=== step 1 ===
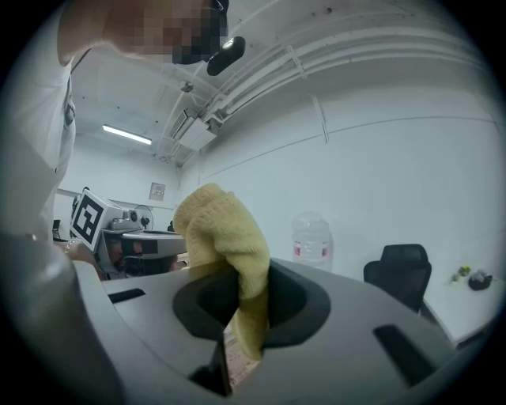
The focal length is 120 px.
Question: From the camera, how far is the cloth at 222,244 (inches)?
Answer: 3.3

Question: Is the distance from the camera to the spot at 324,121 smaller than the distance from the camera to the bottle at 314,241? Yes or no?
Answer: no

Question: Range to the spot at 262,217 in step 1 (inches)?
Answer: 51.5

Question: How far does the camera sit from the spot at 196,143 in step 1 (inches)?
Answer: 83.3

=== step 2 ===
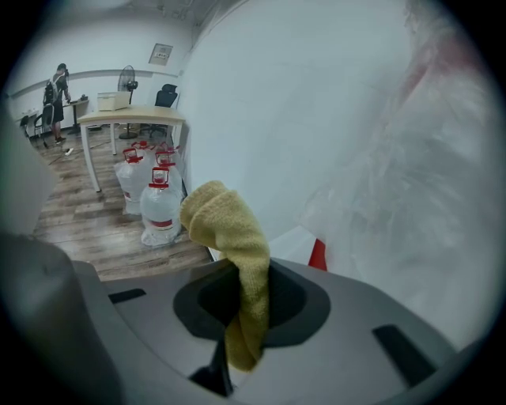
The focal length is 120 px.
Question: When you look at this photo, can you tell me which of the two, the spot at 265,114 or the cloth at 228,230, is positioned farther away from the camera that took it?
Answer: spot at 265,114

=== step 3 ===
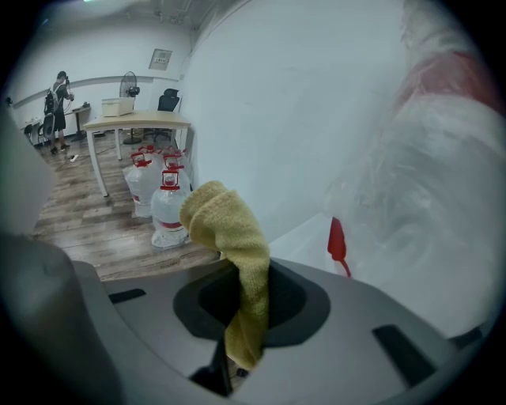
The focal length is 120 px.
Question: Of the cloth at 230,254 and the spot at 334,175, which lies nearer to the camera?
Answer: cloth at 230,254

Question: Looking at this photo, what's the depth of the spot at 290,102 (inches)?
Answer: 11.8

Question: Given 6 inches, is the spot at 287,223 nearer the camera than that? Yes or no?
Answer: no

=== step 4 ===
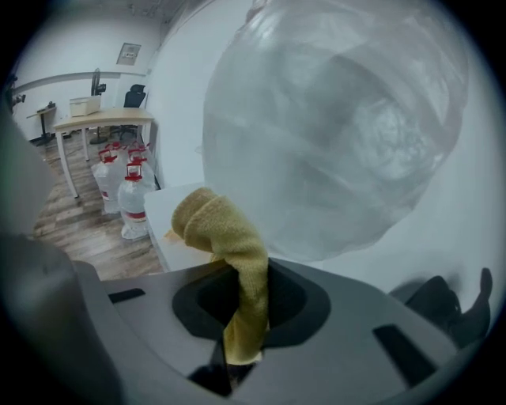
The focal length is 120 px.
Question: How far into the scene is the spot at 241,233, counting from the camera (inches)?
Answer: 3.3

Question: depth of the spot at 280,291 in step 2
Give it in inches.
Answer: 3.0

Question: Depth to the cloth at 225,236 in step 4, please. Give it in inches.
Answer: 3.3

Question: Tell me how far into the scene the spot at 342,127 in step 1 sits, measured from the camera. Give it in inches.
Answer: 33.3

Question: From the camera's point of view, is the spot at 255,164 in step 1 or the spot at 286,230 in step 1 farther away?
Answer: spot at 255,164 in step 1

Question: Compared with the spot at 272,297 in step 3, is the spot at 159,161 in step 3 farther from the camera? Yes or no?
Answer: yes

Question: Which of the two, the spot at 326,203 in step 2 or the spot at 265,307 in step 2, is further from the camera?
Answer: spot at 326,203 in step 2

